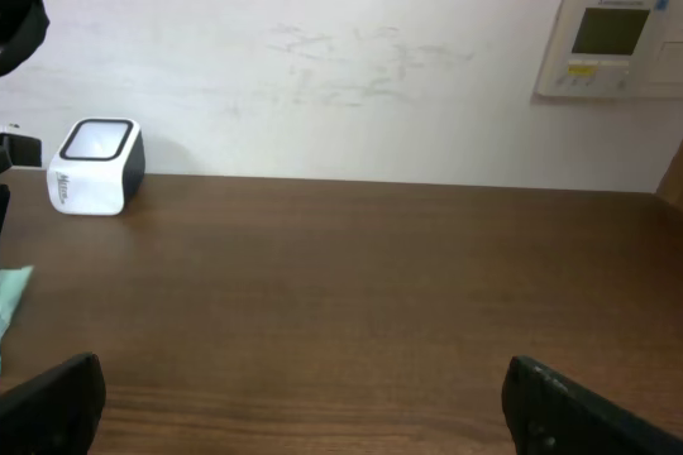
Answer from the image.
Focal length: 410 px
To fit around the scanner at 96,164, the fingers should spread 11.8 cm.
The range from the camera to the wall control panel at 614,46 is 54.4 cm.
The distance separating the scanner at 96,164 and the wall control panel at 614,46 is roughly 68.6 cm.
